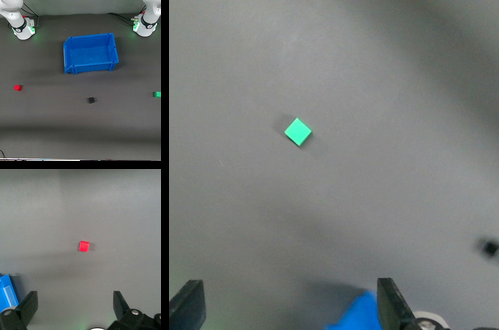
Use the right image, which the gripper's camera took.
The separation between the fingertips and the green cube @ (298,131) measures 428 millimeters.
